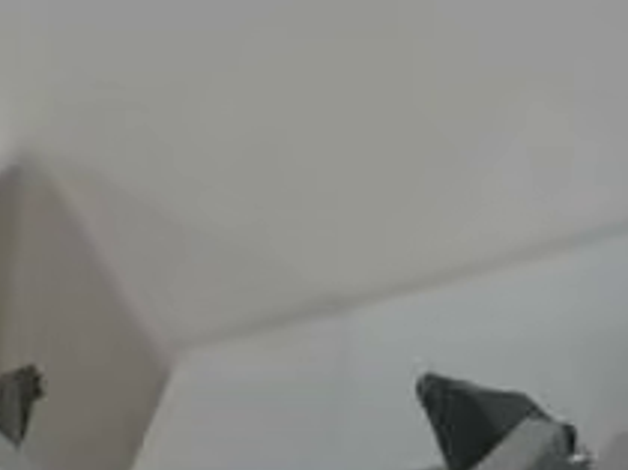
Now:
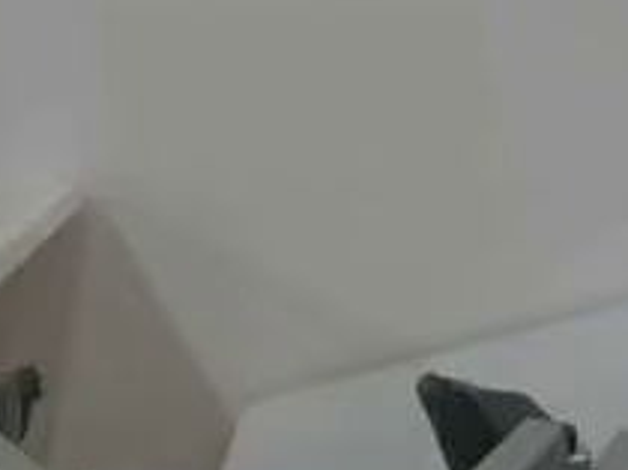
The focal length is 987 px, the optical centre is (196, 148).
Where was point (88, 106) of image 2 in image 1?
[25, 63]
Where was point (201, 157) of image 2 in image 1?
[136, 113]
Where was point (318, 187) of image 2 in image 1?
[249, 143]
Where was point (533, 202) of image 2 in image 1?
[455, 158]
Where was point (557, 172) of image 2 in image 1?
[478, 129]
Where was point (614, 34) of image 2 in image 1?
out of view
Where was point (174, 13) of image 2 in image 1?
out of view
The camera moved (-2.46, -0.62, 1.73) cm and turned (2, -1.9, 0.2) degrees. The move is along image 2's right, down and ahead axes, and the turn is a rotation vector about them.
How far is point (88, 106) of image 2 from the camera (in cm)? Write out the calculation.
Match in image 1: (25, 63)
Lens distortion: small
Without the rotation = (25, 63) rotated by (-2, 1.9, -0.2) degrees = (59, 99)
Disparity in x = 59 - 88 = -29 px
Pixels from centre = 59 - 196 = -137 px
Depth = (focal length * move right - pixels from centre * move ahead) / disparity = (987 * (-2.46) - (-137) * 1.73) / (-29) = (-2428.02 - (-237.01)) / (-29) = -2191.01 / (-29) = 75.6 cm
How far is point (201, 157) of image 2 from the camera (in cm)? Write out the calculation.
Match in image 1: (136, 113)
Lens distortion: small
Without the rotation = (136, 113) rotated by (-2, 1.9, -0.2) degrees = (169, 148)
Disparity in x = 169 - 201 = -32 px
Pixels from centre = 169 - 196 = -27 px
Depth = (focal length * move right - pixels from centre * move ahead) / disparity = (987 * (-2.46) - (-27) * 1.73) / (-32) = (-2428.02 - (-46.71)) / (-32) = -2381.31 / (-32) = 74.4 cm
